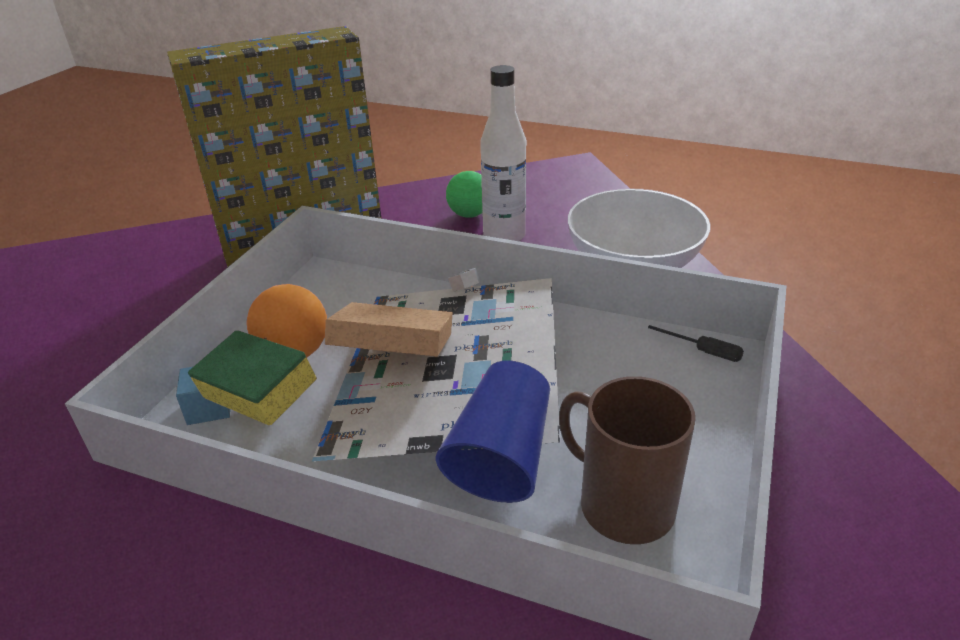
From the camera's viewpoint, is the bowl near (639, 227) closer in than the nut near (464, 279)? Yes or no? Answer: no
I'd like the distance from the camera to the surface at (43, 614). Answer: It's roughly 57.4 cm from the lens.
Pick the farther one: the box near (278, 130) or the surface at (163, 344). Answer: The box near (278, 130), I'd say.
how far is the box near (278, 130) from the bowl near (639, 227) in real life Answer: Around 49.0 cm, point to point.
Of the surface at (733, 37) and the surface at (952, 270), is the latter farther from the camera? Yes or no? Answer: no
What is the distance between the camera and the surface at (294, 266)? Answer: Depth: 95.6 cm.
